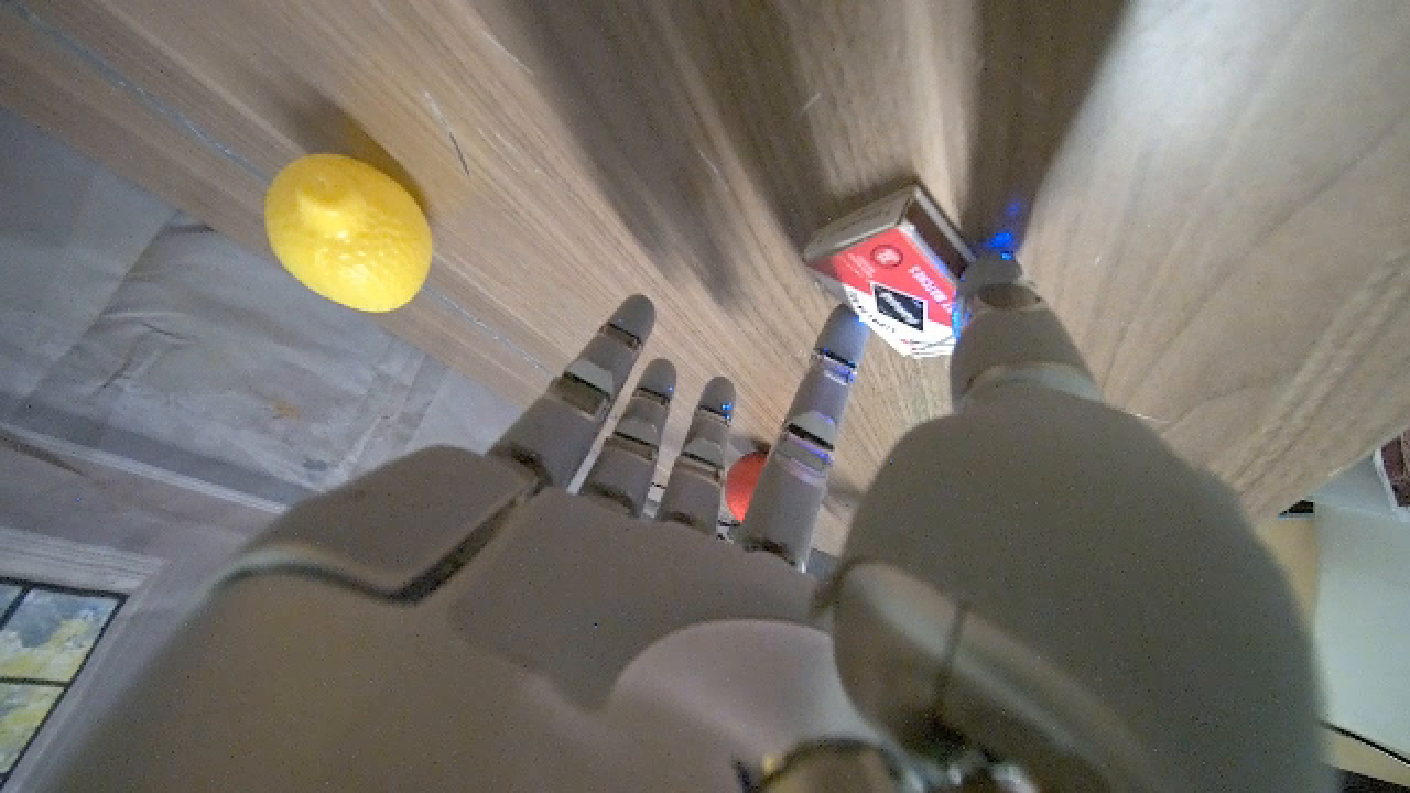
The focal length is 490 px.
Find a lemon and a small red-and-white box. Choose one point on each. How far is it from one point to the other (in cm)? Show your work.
Lemon: at (344, 221), depth ≈ 19.3 cm
Small red-and-white box: at (888, 256), depth ≈ 13.0 cm
Gap across the image ≈ 19.4 cm
Depth gap = 19.3 - 13.0 = 6.3 cm
Straight-line distance = √(gap across the image² + depth gap²) = √(19.4² + 6.3²) = 20.4 cm
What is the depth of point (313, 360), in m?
0.520
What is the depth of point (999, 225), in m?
0.124
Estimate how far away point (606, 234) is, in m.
0.198
